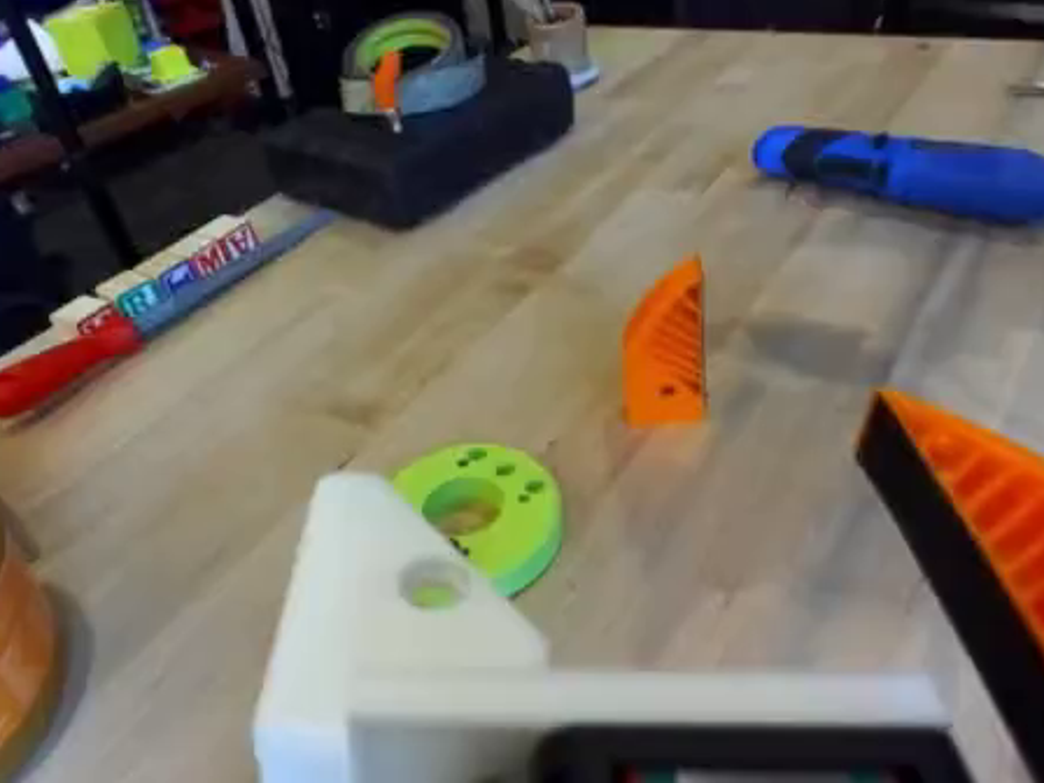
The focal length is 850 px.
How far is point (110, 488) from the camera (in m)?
0.470
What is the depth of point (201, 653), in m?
0.370
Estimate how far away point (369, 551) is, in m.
0.113
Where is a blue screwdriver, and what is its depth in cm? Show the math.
Location: (1000, 185)
Edges: (926, 208), (937, 139)
Apparent size = √((937 - 926)² + (208 - 139)²) = 70 px
Real size ≈ 4.6 cm
Distance = focal length · real size / apparent size = 850 · 4.6 / 70 = 55.9 cm
